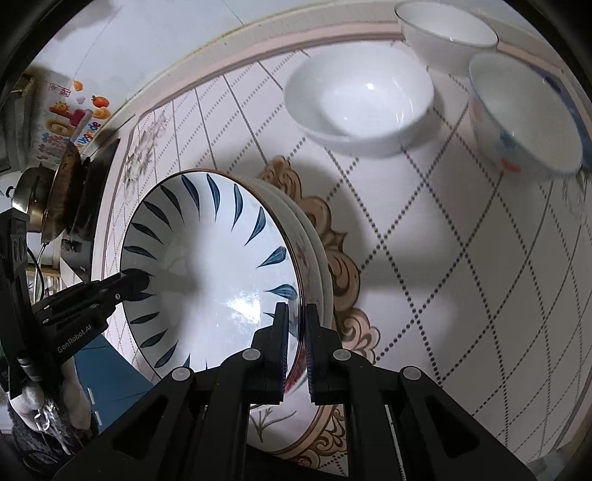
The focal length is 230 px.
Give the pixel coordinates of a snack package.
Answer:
[70, 125]

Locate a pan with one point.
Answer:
(59,192)

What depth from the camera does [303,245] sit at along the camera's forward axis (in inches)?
5.14

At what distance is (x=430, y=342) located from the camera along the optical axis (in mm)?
138

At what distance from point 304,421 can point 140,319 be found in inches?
7.15

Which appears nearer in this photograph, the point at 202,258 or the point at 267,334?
the point at 267,334

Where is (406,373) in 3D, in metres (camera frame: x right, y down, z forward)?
(0.039, 0.042, 0.064)

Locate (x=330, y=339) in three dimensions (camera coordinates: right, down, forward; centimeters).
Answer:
(1.5, 3.7, 9.0)

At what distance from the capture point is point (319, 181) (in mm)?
187

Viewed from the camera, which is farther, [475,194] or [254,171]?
[254,171]

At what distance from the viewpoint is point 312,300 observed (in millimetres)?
124

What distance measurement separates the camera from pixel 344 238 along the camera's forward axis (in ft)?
0.571

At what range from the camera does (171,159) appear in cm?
28.1

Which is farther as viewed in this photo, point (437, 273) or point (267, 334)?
point (437, 273)

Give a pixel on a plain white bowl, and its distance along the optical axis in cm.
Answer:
(360, 107), 17.8 cm

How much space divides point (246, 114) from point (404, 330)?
0.274 metres

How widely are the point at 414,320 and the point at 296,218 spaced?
0.113 metres

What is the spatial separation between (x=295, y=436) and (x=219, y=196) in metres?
0.227

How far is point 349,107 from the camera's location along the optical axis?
0.183m

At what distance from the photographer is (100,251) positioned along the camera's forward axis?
1.226 feet
